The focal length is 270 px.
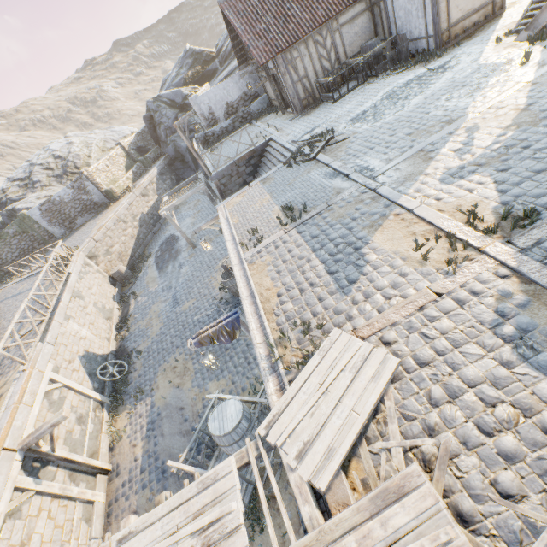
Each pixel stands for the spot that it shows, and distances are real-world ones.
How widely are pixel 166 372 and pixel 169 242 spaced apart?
12.0 meters

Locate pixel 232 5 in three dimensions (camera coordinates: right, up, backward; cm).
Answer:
(-211, 1366, -1395)

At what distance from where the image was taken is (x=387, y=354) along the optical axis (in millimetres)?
4086

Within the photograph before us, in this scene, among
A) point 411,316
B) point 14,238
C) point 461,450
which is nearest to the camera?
point 461,450

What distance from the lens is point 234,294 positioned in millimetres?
12109

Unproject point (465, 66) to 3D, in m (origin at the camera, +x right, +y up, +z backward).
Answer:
(6.74, 7.28, -9.61)

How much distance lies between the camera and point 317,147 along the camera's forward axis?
10898 mm

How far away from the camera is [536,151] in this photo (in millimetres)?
5469

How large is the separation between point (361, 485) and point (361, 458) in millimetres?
283

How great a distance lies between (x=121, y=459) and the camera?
30.4ft

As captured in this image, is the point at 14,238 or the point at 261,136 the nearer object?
the point at 261,136

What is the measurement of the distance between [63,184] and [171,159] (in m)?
11.1

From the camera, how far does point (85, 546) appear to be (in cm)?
734

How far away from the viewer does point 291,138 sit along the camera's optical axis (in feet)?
42.7

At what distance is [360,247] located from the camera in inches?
235

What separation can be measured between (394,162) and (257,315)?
5661 mm

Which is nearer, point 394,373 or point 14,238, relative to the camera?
point 394,373

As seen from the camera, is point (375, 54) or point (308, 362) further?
point (375, 54)

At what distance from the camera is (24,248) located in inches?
925

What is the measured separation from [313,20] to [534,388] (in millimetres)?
16886

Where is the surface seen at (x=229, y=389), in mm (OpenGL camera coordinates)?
(-1470, -3867, -9133)

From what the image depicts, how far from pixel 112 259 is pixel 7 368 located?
10.3m

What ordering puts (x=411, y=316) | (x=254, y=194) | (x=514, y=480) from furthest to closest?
(x=254, y=194), (x=411, y=316), (x=514, y=480)
